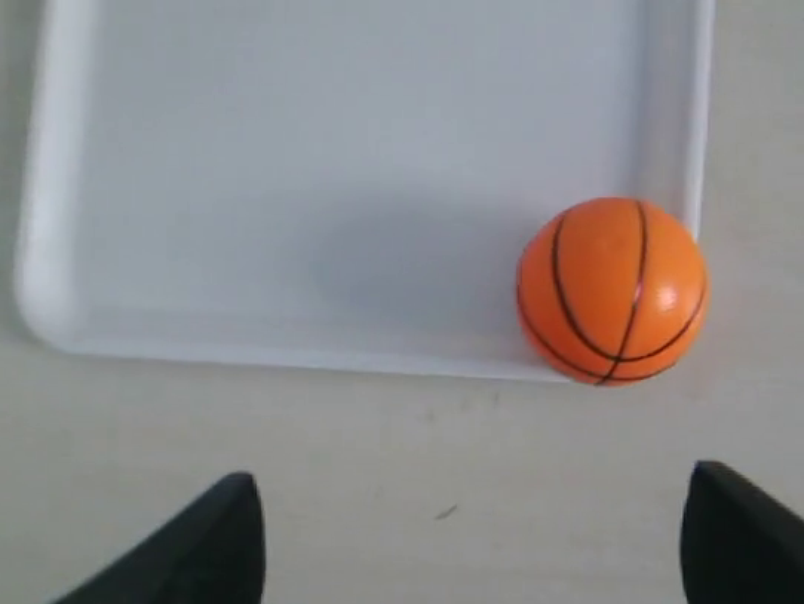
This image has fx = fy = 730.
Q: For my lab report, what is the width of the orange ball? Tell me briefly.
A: 5.6 cm wide.
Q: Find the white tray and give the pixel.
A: (298,178)
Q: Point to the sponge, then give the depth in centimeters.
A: I can't answer that: there isn't a sponge in the photo.
